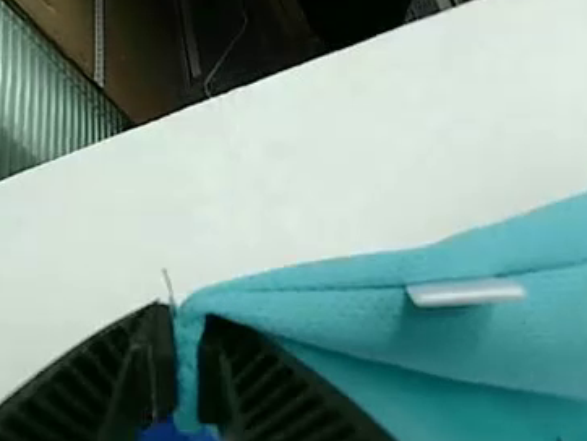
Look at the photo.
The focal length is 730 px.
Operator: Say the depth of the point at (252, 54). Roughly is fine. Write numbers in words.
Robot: One hundred forty-two centimetres.
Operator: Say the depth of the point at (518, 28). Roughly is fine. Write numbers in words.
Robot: Forty-one centimetres.
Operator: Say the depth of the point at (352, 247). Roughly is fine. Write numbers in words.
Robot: Thirty-seven centimetres.
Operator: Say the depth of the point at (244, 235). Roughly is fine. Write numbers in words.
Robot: Forty centimetres.
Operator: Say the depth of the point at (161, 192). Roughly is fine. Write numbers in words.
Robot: Forty-three centimetres.
